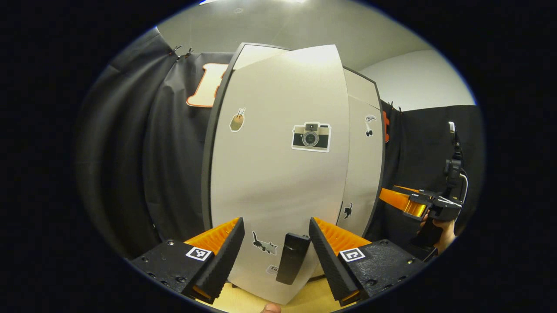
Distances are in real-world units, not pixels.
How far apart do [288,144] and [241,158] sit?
0.084 meters

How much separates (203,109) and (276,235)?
24.34 inches

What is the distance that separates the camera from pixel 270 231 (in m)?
0.191

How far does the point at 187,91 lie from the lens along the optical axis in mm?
492

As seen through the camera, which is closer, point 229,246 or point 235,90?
point 229,246

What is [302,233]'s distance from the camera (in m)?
0.170

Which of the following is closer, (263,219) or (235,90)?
(263,219)

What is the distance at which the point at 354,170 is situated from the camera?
0.330 metres

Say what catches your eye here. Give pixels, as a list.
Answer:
- black door handle (292,258)
- plane sticker (264,244)

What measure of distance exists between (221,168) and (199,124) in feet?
1.404

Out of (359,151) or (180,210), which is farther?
(180,210)

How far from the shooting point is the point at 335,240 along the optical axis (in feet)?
0.310

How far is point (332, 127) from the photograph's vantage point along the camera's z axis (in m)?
0.159

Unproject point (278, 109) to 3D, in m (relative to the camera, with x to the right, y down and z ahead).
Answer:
(0.001, -0.084, 0.196)

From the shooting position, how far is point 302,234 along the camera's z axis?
17.0 cm

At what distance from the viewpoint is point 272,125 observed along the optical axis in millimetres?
198

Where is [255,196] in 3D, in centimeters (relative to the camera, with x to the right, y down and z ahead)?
(-3.6, 6.6, 20.5)

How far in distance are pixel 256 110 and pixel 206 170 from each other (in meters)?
0.162
